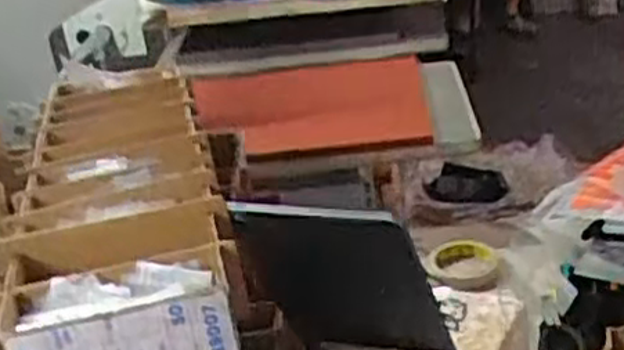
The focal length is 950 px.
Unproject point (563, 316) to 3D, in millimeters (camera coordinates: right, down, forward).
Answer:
(305, 171, 1118)

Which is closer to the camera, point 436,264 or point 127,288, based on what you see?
point 127,288

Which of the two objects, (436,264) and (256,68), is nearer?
(436,264)

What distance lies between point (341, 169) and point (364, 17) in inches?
20.27

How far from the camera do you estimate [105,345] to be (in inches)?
25.72

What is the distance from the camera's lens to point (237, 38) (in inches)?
78.94

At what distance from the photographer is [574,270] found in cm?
113.2

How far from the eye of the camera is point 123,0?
1991 mm

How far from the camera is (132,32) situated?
2.14 metres

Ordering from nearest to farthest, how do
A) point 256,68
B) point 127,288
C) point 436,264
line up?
point 127,288
point 436,264
point 256,68

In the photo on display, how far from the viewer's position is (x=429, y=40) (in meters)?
1.99

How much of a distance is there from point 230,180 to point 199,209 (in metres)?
0.30

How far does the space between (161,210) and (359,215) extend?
0.534 ft

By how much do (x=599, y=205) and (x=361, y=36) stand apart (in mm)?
808

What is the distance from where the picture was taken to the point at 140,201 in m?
0.82

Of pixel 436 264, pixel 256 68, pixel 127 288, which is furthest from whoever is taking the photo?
pixel 256 68

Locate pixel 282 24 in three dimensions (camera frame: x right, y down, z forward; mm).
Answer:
(-57, -306, 1960)

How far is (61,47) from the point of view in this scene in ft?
7.23

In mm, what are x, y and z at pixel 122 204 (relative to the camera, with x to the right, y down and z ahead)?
(-160, 25, 822)

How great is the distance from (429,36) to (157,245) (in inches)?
50.72

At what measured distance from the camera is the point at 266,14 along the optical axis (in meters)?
2.02

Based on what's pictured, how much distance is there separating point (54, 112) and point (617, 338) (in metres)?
0.69
